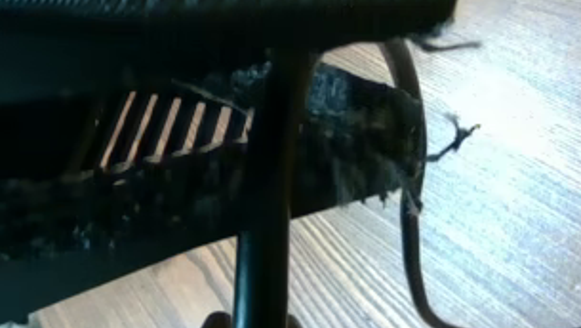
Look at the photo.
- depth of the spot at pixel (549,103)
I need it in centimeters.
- Approximately 42.3 cm
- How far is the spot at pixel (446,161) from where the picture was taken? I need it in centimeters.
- Approximately 45.2 cm
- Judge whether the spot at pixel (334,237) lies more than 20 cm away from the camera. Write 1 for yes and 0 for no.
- 1
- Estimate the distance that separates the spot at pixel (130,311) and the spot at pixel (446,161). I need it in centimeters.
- Approximately 32.4 cm
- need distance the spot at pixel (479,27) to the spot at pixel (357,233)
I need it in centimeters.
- Approximately 18.4 cm
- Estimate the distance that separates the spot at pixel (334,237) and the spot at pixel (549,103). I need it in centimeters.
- Approximately 18.0 cm
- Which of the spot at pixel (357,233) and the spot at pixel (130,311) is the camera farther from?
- The spot at pixel (130,311)
